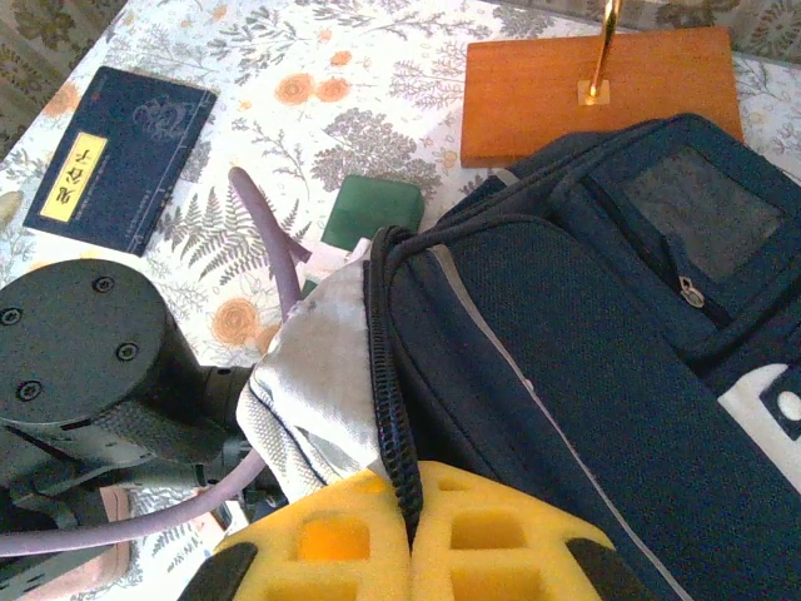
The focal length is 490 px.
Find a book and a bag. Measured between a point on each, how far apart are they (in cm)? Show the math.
Book: pixel (134, 128), depth ≈ 48.3 cm
Bag: pixel (666, 231), depth ≈ 30.9 cm
Difference in the image plane ≈ 45.4 cm
Depth difference = 48.3 - 30.9 = 17.4 cm
Distance = √(difference in the image plane² + depth difference²) = √(45.4² + 17.4²) = 48.6 cm
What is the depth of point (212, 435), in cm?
19.3
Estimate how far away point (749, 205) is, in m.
0.315
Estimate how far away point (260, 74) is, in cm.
49.4
